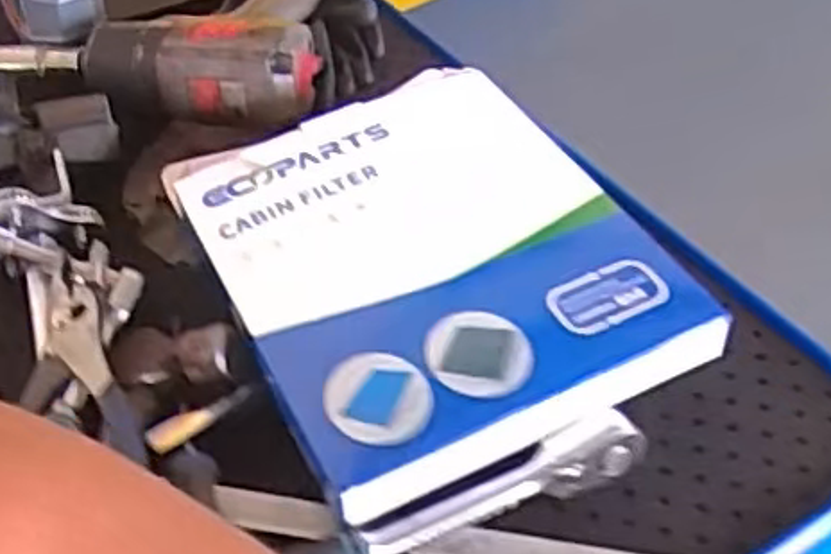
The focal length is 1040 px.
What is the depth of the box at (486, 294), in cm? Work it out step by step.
Endpoints: (324, 492), (720, 301)
Actual size: about 23.8 cm
Size in the image = sqrt((720 - 324)^2 + (492 - 301)^2) = 440 px
Distance = focal length * actual size / size in the image = 1040 * 23.8 / 440 = 56.3 cm
